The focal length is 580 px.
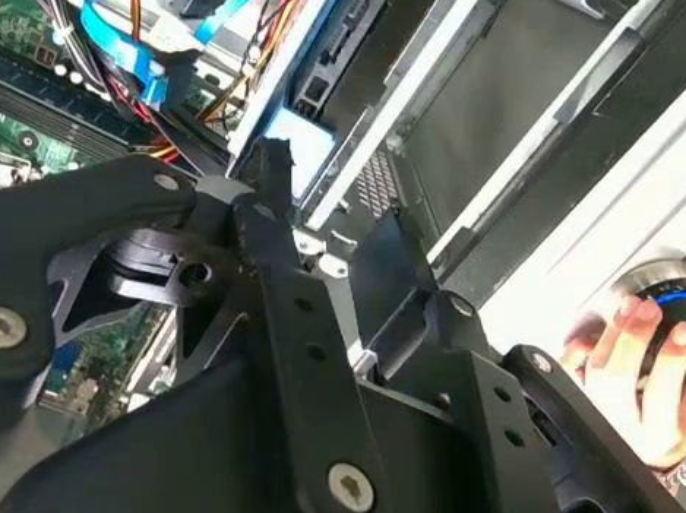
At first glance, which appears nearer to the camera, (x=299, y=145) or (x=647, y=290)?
(x=299, y=145)

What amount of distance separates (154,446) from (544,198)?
0.158 metres

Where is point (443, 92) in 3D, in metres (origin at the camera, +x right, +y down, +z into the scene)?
(0.057, -0.094, 0.334)

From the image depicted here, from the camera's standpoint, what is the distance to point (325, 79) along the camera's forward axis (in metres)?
0.186

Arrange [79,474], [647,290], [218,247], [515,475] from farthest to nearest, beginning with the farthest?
[647,290] > [218,247] > [515,475] > [79,474]

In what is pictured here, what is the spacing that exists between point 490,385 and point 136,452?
0.184ft

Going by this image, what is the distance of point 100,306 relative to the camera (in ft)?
0.315

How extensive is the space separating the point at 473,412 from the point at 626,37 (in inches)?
5.25

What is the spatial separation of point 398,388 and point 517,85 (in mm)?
182

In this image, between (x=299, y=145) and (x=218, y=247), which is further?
(x=299, y=145)

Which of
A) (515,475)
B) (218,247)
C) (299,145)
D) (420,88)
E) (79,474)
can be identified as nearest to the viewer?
(79,474)

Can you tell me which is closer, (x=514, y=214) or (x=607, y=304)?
(x=514, y=214)

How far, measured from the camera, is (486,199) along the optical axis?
19.7 cm

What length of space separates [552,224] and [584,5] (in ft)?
0.221

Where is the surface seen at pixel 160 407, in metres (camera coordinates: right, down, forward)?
(-0.022, 0.018, 0.068)

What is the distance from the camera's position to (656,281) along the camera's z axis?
41.7 cm

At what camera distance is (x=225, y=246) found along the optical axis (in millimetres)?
110

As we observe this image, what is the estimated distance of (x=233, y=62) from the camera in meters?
0.323

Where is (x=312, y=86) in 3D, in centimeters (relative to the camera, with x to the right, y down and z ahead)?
(-1.0, -5.6, 18.8)

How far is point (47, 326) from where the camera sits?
0.066 meters

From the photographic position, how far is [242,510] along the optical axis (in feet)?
0.205

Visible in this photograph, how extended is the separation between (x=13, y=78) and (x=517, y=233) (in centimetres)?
26.3

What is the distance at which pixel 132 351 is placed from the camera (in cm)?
38.3
